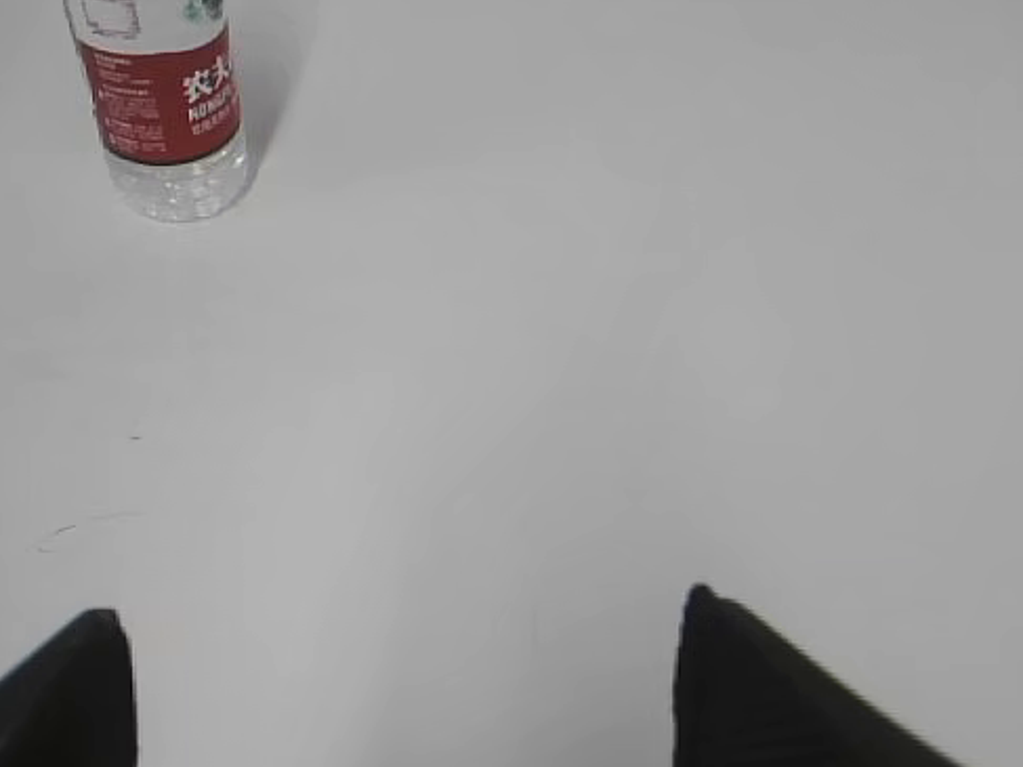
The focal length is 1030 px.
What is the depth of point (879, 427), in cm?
41.7
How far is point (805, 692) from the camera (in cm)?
9.4
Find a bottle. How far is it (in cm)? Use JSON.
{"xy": [152, 40], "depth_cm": 40.2}
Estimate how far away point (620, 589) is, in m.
0.37
